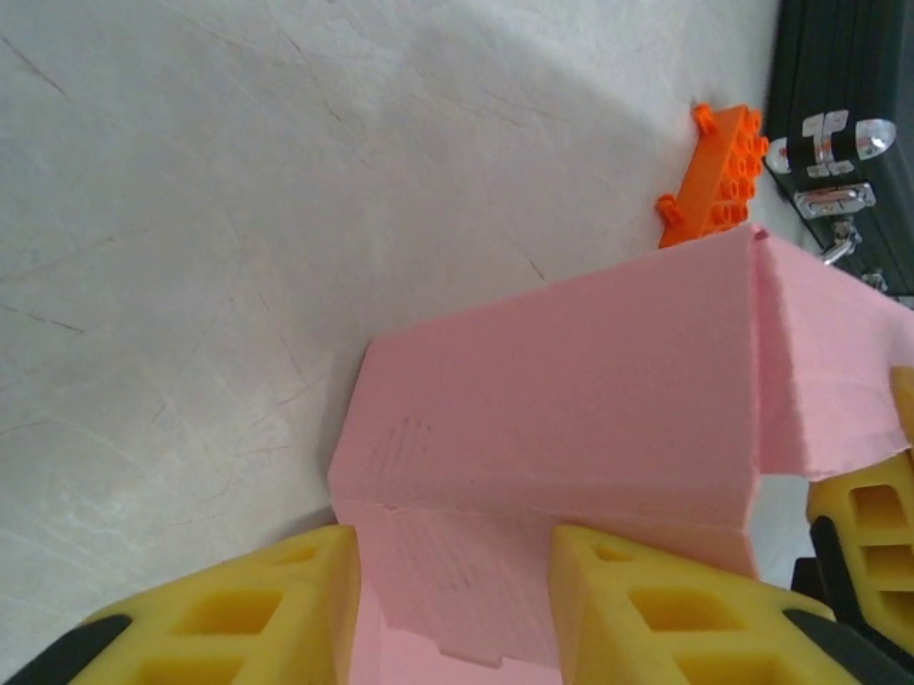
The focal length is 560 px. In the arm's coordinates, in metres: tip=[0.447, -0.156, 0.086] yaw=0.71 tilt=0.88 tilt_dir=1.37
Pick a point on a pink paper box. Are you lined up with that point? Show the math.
Pink paper box: at (623, 400)
Going straight down, the gripper lands at: (276, 495)
Error right in the picture ≈ 0.017 m
Error up in the picture ≈ 0.026 m
Picture right, in the arm's axes = (cos(yaw), sin(yaw)) = (cos(0.71), sin(0.71)) = (0.758, 0.652)
Picture up, in the arm's axes = (-sin(yaw), cos(yaw)) = (-0.652, 0.758)
Move = error right × picture right + error up × picture up = 0.017 × (0.758, 0.652) + 0.026 × (-0.652, 0.758) = (-0.004, 0.031) m
Target = tip + move = (0.447, -0.156) + (-0.004, 0.031) = (0.443, -0.125) m
Length of the move = √((-0.004)² + 0.031²) = 0.031 m
Lined up (within 0.02 m)? 0.031 ≥ 0.02, so no
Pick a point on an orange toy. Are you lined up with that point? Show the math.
Orange toy: at (719, 184)
Going straight down, the gripper lands at: (276, 495)
Error right in the picture ≈ 0.212 m
Error up in the picture ≈ 0.117 m
Picture right, in the arm's axes = (cos(yaw), sin(yaw)) = (cos(0.71), sin(0.71)) = (0.758, 0.652)
Picture up, in the arm's axes = (-sin(yaw), cos(yaw)) = (-0.652, 0.758)
Move = error right × picture right + error up × picture up = 0.212 × (0.758, 0.652) + 0.117 × (-0.652, 0.758) = (0.084, 0.227) m
Target = tip + move = (0.447, -0.156) + (0.084, 0.227) = (0.531, 0.071) m
Length of the move = √(0.084² + 0.227²) = 0.242 m
Lined up (within 0.02 m)? 0.242 ≥ 0.02, so no
